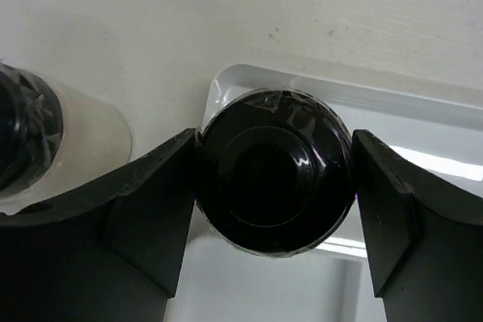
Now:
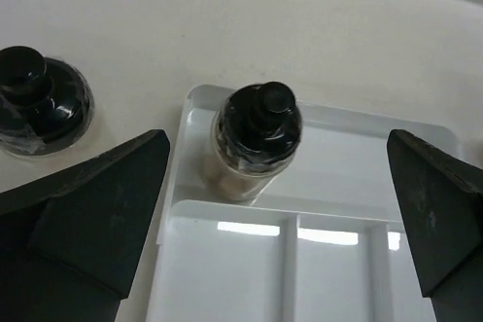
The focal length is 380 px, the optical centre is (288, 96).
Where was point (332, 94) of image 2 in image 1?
[431, 64]
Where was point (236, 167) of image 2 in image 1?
hidden
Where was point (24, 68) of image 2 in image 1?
out of view
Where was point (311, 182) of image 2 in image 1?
hidden
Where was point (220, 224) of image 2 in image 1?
hidden
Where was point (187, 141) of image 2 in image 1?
hidden
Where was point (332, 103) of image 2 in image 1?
[430, 78]
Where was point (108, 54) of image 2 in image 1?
[123, 9]
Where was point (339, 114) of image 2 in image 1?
[439, 106]
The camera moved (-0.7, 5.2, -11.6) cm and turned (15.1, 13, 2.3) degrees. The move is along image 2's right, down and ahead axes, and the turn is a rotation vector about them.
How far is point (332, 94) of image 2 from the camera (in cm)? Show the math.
Same point in image 1: (431, 64)
Lens distortion: small
Corrected for the turn = (431, 64) rotated by (-15.1, -13, -2.3) degrees = (340, 161)
Disparity in y = 161 − 94 = 67 px
Pixels from centre = 161 − 96 = 65 px
Depth = (focal length × move down − pixels from centre × move ahead) ÷ disparity = (380 × 5.2 − 65 × (-11.6)) ÷ 67 = (1976 − (-754)) ÷ 67 = 2730 ÷ 67 = 40.7 cm
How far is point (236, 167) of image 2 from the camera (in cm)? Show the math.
Same point in image 1: hidden, so can't triangulate
Estimated depth ≈ 25.4 cm
